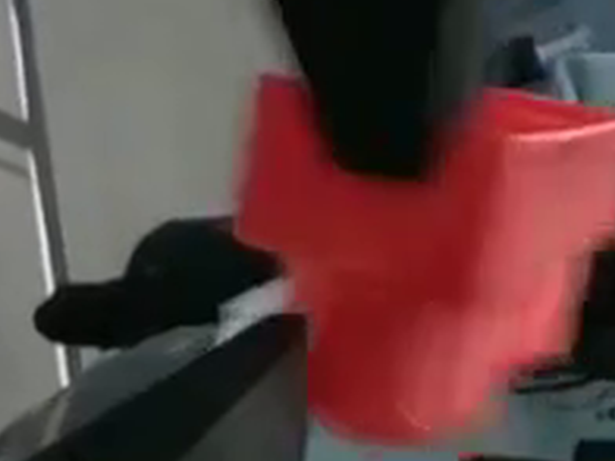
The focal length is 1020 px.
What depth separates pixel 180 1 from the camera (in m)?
3.279

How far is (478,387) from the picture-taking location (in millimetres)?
116

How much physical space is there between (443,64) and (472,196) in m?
0.015

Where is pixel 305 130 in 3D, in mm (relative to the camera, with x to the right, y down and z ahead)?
(0, -11, 107)

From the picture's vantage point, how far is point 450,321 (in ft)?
0.355

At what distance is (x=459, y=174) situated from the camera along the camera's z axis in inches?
4.06

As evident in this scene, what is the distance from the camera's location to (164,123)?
9.504 feet

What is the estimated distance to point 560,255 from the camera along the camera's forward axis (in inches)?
5.20

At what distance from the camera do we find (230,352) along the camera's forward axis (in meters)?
0.095

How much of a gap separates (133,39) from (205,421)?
2.923 metres

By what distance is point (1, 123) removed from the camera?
2.253 meters

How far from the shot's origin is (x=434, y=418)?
11.3 centimetres

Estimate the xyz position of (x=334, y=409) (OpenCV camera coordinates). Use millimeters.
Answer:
(3, 20, 115)

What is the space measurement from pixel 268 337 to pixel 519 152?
0.107ft

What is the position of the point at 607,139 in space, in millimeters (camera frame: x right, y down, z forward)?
(42, -13, 137)
